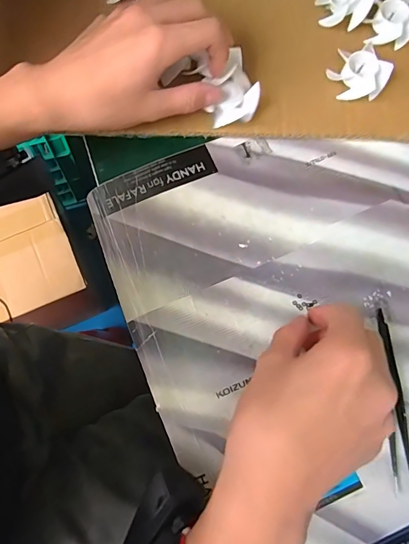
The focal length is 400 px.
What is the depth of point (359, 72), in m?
0.32
